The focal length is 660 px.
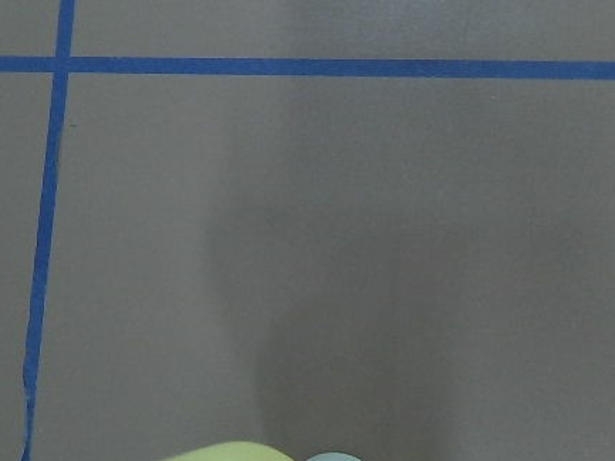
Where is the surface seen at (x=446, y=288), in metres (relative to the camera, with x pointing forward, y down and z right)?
(0.366, 0.032, 0.077)

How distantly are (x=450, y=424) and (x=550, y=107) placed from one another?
184mm

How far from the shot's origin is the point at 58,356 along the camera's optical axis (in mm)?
389

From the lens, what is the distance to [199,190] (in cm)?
38.9

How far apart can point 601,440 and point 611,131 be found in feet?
0.55

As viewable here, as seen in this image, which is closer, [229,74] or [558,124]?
[558,124]

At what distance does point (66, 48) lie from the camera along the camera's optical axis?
41.0 cm

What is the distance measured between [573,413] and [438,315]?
87mm

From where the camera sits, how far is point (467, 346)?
36.1 centimetres

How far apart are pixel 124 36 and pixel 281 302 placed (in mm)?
191

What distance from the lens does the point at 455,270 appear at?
366 millimetres

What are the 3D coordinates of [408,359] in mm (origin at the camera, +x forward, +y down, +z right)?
(364, 72, 56)

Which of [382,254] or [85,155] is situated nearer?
[382,254]

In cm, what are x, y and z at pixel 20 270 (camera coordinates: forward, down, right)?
(39.7, 2.4, -17.7)

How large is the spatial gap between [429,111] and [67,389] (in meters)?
0.27

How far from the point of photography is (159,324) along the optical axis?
1.257 ft

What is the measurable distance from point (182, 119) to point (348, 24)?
4.44 inches

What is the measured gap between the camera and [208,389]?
37.5 centimetres

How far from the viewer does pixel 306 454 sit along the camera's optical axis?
0.36 m

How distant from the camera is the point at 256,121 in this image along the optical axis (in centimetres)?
38.9
